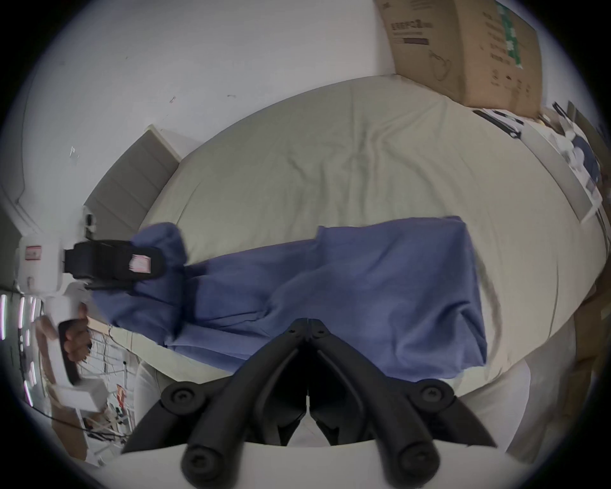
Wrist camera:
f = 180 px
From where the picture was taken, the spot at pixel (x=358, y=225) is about 22.3 cm away.
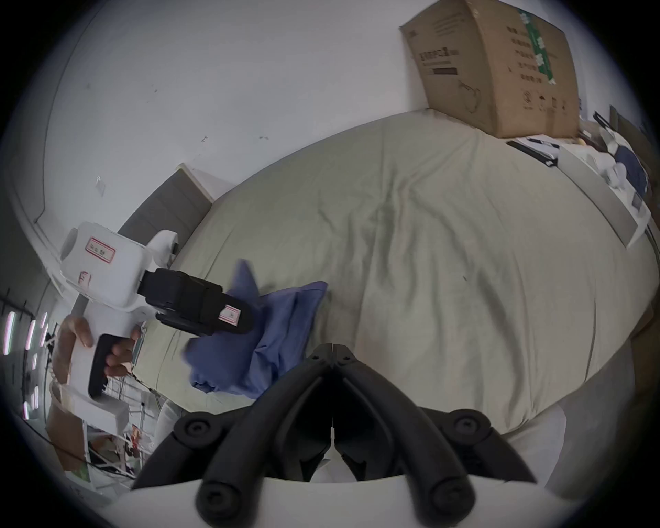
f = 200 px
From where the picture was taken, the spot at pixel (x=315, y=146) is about 87.2 cm away.
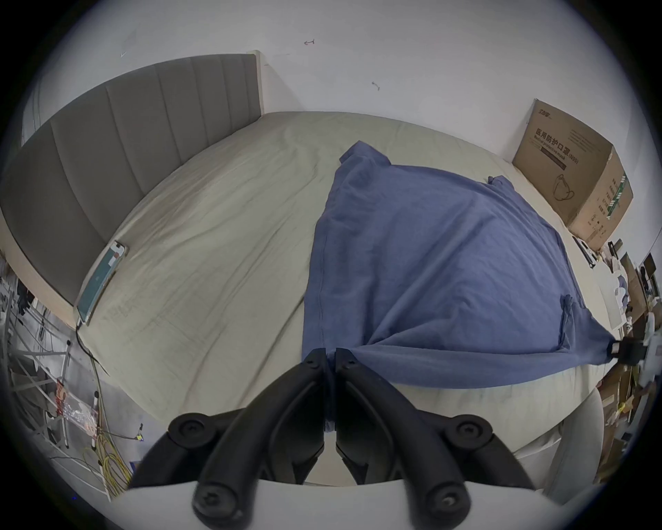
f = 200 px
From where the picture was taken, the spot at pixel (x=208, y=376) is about 13.8 cm away.
